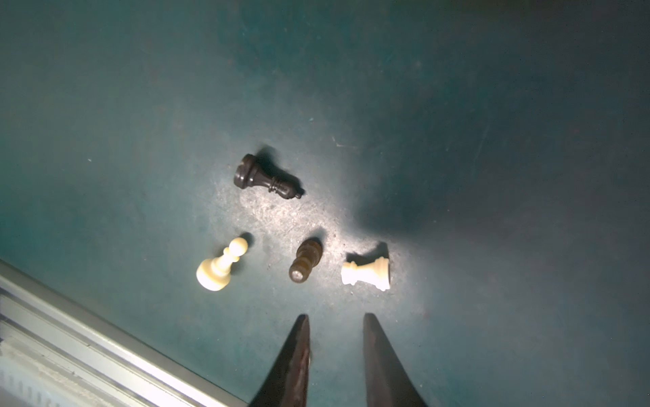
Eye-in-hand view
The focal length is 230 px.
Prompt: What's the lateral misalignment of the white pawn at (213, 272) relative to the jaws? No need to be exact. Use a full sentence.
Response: The side offset from the fingertips to the white pawn at (213, 272) works out to 0.08 metres left.

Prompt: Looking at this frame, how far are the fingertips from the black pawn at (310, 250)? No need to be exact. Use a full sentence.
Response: The distance separating the black pawn at (310, 250) from the fingertips is 0.05 metres.

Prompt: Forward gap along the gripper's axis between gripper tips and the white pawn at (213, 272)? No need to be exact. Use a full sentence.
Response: For the fingertips to be even with the white pawn at (213, 272), the arm must advance 0.05 metres.

